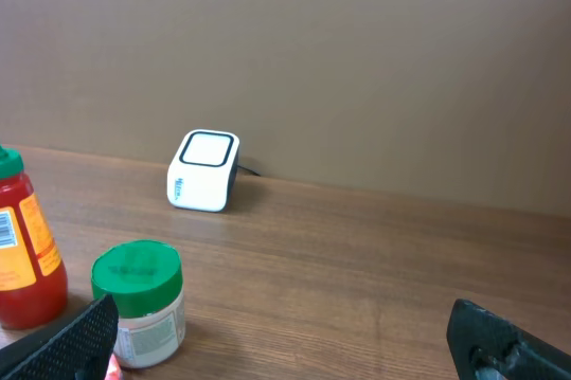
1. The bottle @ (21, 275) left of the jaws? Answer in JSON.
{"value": true}
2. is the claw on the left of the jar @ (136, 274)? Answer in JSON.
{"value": false}
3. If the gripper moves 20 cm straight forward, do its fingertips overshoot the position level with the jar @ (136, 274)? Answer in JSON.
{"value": true}
